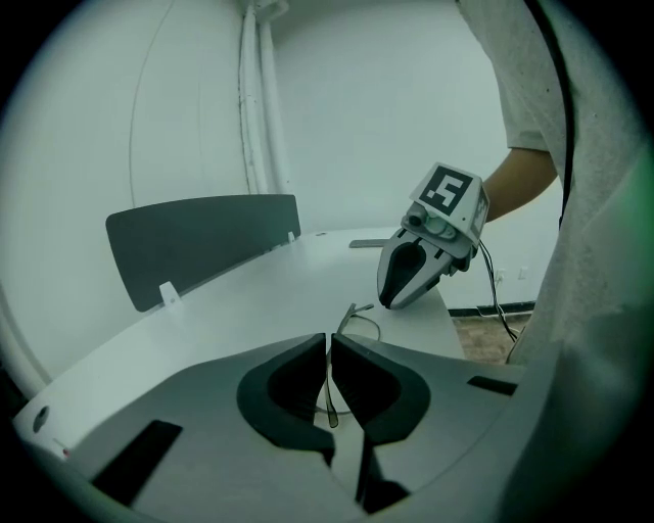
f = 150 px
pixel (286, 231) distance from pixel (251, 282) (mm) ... 469
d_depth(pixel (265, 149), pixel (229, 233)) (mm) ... 302
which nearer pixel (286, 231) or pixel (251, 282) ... pixel (251, 282)
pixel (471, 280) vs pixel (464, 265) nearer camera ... pixel (464, 265)
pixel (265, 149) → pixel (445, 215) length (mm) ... 1036
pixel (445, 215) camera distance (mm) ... 152
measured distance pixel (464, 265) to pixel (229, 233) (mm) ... 624
